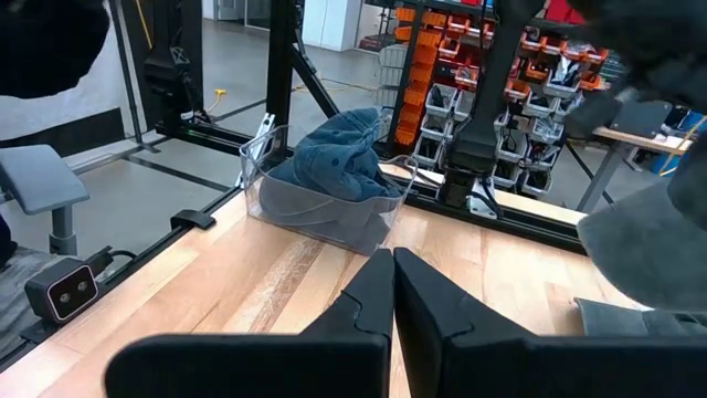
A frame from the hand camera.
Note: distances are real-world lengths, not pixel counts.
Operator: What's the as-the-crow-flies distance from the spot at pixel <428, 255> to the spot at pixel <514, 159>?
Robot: 1.82 m
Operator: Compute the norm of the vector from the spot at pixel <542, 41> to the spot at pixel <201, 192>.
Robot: I get 2.12 m.
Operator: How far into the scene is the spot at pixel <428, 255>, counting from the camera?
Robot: The spot at pixel <428, 255> sits about 0.55 m away.
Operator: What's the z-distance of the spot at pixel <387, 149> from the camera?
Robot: Looks like 2.85 m.
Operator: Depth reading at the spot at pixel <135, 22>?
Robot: It's about 2.26 m away.
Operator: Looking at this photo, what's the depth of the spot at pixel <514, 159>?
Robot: Close to 2.13 m.
